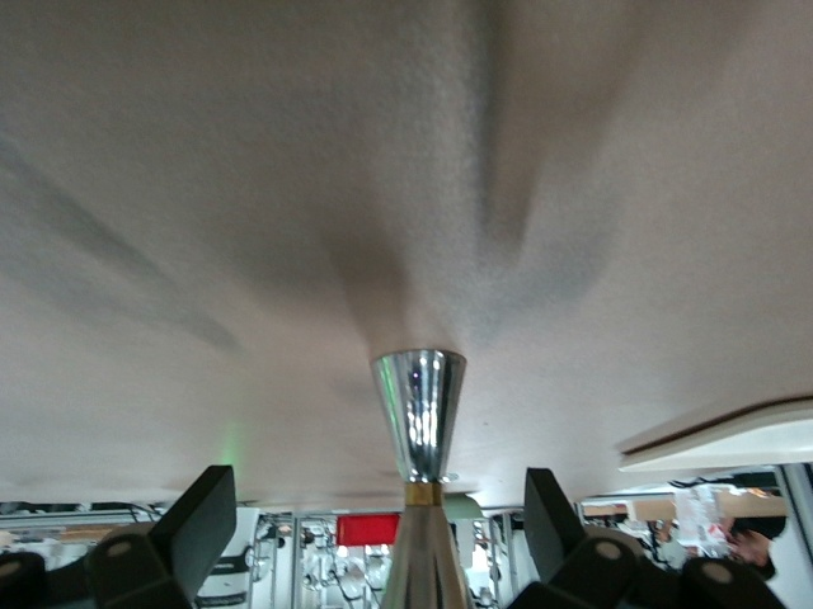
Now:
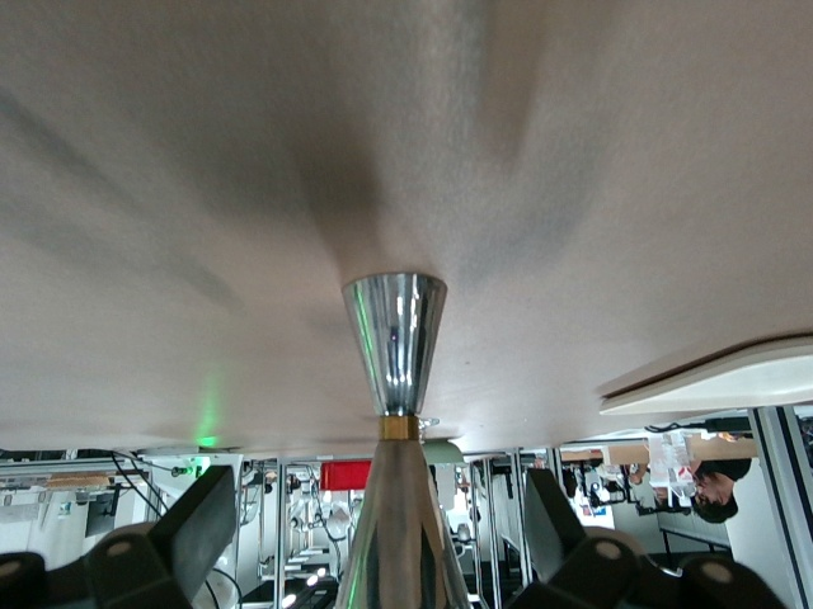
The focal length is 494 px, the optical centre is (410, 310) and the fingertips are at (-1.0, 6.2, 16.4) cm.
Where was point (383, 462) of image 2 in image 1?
[409, 527]
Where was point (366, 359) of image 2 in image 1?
[392, 428]
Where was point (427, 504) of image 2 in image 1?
[450, 568]
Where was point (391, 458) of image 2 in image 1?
[417, 523]
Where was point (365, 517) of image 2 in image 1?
[392, 581]
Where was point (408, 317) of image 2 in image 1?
[431, 390]
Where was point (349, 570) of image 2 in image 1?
out of view
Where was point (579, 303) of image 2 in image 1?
[591, 371]
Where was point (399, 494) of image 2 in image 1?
[424, 558]
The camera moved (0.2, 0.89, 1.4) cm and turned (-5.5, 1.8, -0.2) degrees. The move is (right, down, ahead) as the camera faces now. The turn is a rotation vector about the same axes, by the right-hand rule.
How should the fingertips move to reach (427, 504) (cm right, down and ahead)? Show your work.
In image 1: (450, 568)
Lens distortion: small
Corrected for the turn = (450, 568) rotated by (5.5, -1.8, 0.2) degrees = (432, 510)
Disparity in y = 510 - 504 = 6 px, too small to triangulate
Estimated depth ≈ 15.7 cm
Right of the camera = (x - centre x) * depth / focal length = (427 - 410) * 15.7 / 494 = 0.5 cm
Down from the camera = (y - centre y) * depth / focal length = (504 - 310) * 15.7 / 494 = 6.2 cm
Offset = (right, down, depth) - fingertips = (0.5, 6.2, 15.7) - (-1.0, 6.2, 16.4) = (1.5, 0.0, -0.7) cm
If I closed now, would that point be between the fingertips? yes
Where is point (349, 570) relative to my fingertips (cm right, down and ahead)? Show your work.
In image 1: out of view, so can't triangulate
Estimated depth ≈ 15.0 cm
Right of the camera = (x - centre x) * depth / focal length = (349 - 410) * 15.0 / 494 = -1.9 cm
Down from the camera = (y - centre y) * depth / focal length = (570 - 310) * 15.0 / 494 = 7.9 cm
Offset = (right, down, depth) - fingertips = (-1.9, 7.9, 15.0) - (-1.0, 6.2, 16.4) = (-0.9, 1.7, -1.4) cm
If I closed now, would that point be between the fingertips? maybe
